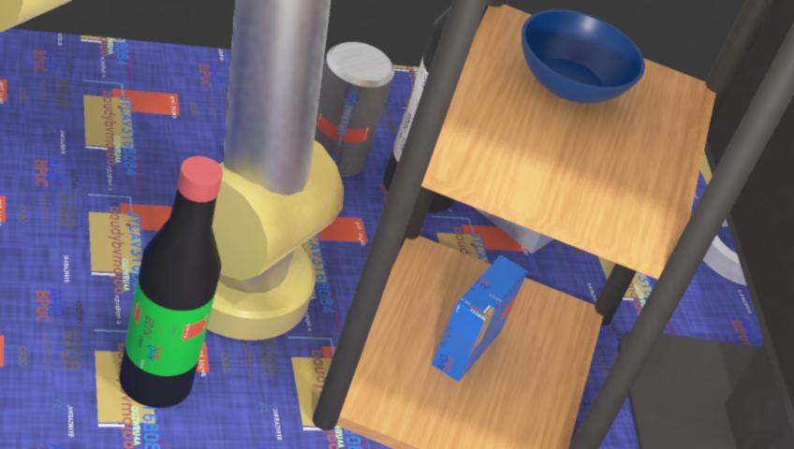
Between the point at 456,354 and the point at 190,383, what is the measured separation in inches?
8.96

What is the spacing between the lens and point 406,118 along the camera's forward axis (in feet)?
4.573

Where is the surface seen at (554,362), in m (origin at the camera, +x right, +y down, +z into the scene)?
(0.141, 0.123, 1.314)

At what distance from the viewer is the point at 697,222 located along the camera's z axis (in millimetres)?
980

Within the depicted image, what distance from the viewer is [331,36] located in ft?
9.572

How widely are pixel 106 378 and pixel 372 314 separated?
234 millimetres

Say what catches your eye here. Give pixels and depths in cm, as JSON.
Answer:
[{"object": "bowl", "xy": [580, 56], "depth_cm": 117.4}, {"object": "bottle", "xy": [174, 294], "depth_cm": 109.1}]

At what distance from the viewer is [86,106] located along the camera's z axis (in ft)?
4.675

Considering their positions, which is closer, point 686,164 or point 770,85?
point 770,85

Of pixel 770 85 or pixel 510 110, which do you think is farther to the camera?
pixel 510 110

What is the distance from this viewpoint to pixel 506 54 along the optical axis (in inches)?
45.76

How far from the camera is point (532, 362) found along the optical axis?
1307mm

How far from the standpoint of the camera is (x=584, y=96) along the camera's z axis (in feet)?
3.635

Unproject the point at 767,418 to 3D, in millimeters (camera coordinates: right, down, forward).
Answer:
(318, 167, 1262)

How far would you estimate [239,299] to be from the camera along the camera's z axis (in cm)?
124.0

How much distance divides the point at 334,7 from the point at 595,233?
2031 millimetres

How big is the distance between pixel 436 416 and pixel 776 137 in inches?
15.21

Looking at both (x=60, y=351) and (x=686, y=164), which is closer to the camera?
(x=686, y=164)
